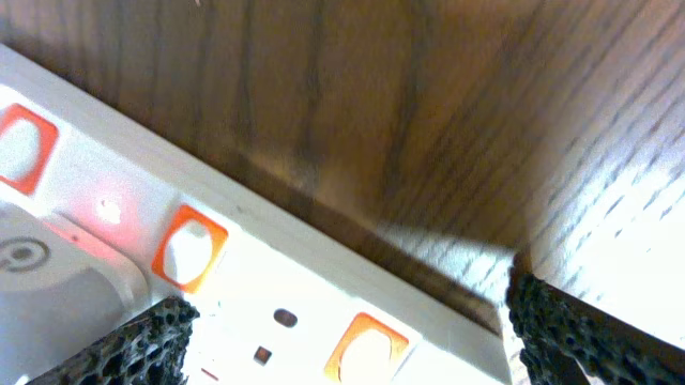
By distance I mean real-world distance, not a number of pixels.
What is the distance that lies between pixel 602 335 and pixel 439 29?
0.071m

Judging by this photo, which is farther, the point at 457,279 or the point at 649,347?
the point at 457,279

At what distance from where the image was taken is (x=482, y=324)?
10.4cm

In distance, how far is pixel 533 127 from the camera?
80 millimetres

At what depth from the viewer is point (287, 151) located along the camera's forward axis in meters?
0.100

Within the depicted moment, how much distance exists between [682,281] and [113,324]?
0.447 feet

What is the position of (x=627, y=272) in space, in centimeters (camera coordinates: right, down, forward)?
(7.3, 2.1, 8.7)

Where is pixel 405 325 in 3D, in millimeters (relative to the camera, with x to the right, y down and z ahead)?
(17, 35, 90)

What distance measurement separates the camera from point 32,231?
0.259 ft

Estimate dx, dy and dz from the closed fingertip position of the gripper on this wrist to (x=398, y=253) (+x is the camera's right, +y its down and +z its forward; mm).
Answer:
(18, -16, 7)

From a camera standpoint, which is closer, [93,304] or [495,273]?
[93,304]

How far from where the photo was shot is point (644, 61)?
7.0 centimetres

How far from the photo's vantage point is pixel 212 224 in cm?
9.4

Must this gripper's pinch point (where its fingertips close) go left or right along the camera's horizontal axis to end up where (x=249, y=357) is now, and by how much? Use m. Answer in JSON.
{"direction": "left", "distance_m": 0.025}

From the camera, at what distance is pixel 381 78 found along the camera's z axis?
0.280ft

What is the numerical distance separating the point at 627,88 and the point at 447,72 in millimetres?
37

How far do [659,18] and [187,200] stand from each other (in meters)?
0.112

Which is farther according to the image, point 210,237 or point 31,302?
point 210,237

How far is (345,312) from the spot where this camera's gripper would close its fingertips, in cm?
0.5

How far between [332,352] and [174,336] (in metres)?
0.043

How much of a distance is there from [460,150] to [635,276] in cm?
5.4

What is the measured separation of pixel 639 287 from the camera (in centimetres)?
8.7

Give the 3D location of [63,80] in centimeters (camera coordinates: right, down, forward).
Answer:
(-8.7, -3.5, 10.8)

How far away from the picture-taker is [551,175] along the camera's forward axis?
0.083 meters

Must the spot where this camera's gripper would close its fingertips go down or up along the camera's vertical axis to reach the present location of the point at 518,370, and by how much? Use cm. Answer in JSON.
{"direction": "down", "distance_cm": 2.1}
